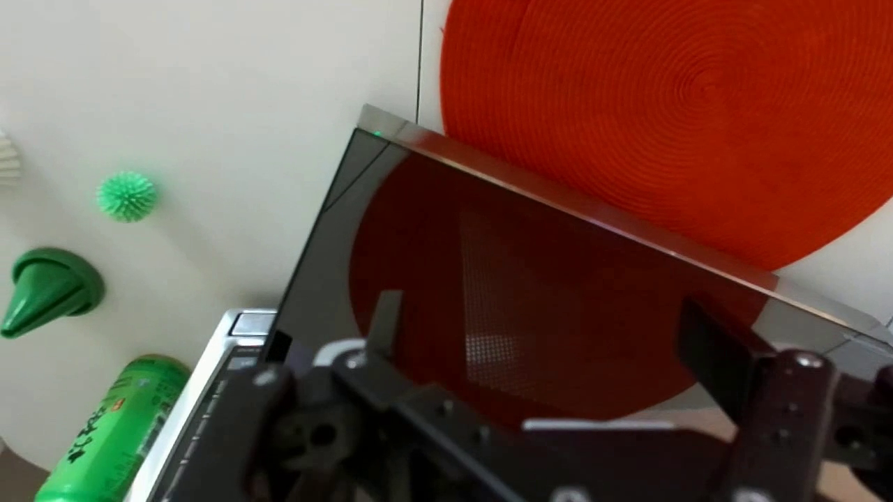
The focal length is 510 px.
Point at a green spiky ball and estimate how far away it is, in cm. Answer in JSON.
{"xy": [127, 197], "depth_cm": 37.8}
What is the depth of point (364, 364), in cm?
11.3
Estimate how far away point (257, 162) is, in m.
0.39
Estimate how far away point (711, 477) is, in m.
0.08
